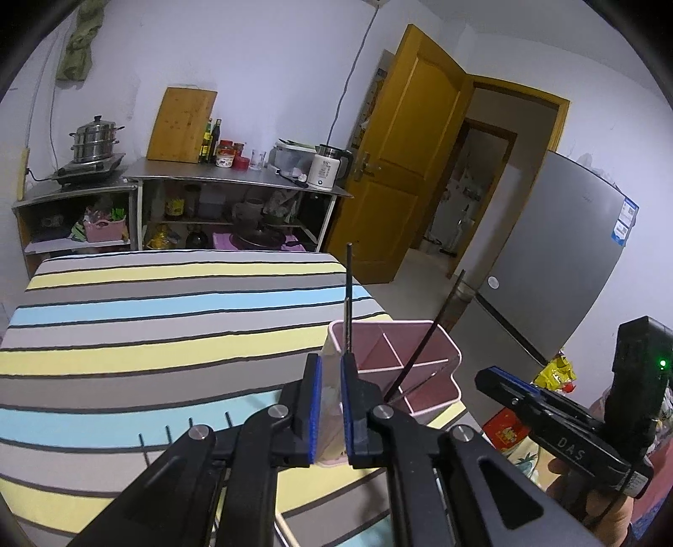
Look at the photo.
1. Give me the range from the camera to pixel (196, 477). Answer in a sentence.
Seen from the camera, pixel (196, 477) lies at a depth of 5 cm.
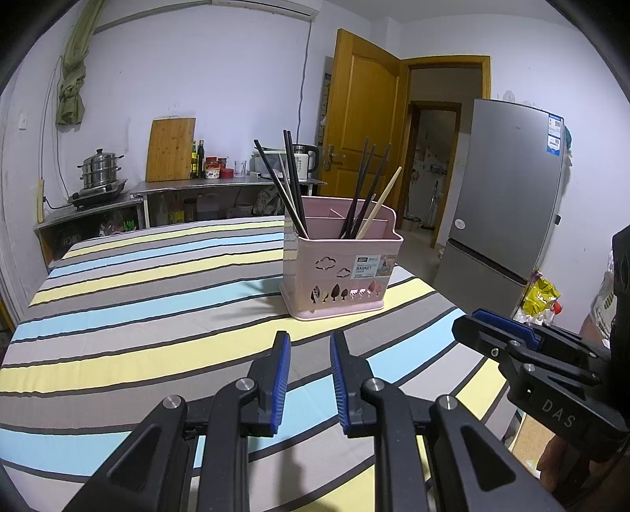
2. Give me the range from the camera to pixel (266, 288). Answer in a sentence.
Seen from the camera, pixel (266, 288) lies at a depth of 37 cm.
